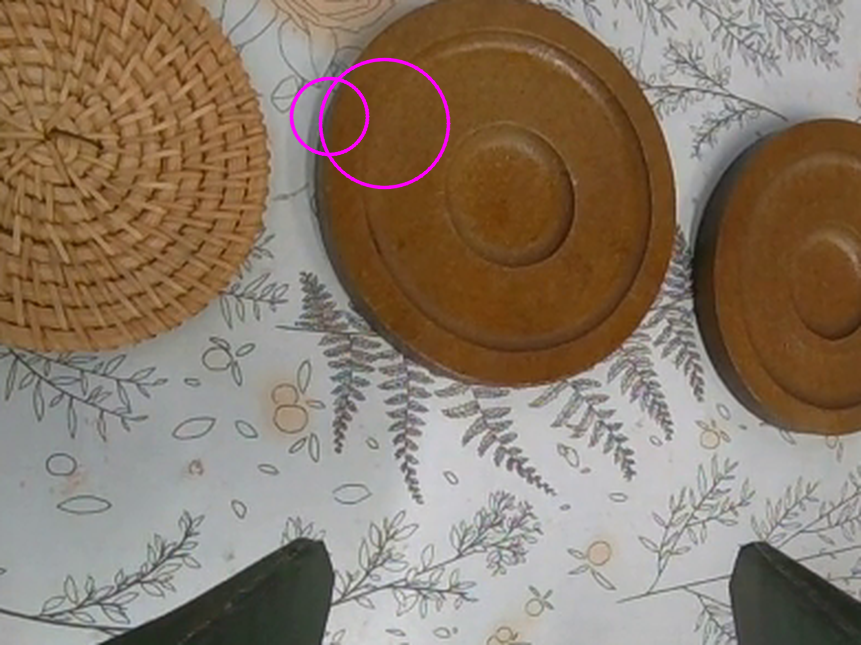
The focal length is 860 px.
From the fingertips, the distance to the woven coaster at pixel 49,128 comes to 15 cm.
